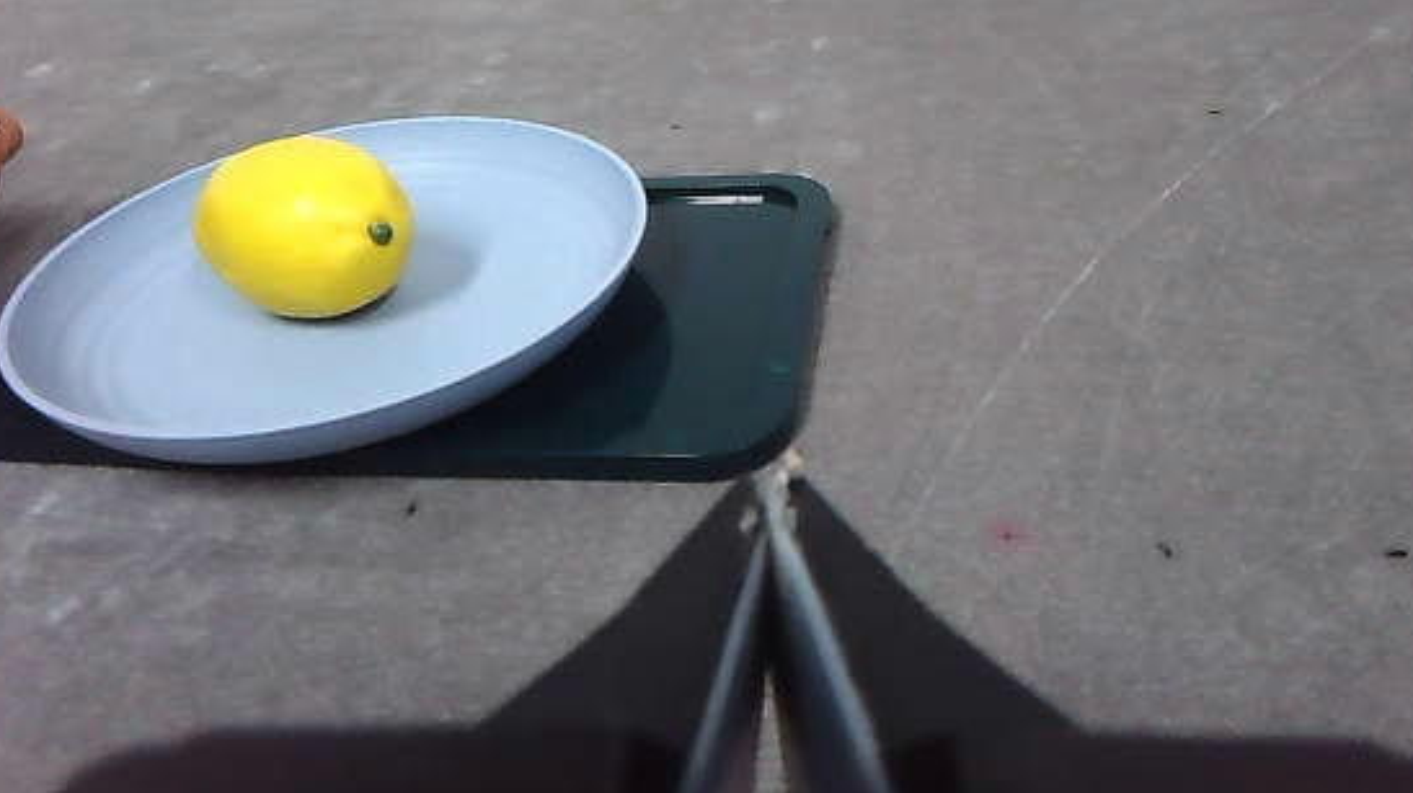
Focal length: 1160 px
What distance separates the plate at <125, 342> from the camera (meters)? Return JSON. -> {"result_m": 0.368}
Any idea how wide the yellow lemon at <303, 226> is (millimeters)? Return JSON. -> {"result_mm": 66}
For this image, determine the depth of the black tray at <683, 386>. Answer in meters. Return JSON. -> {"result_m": 0.342}
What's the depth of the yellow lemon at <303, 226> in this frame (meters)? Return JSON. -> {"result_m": 0.348}
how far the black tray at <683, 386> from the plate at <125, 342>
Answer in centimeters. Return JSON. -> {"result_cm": 18.0}
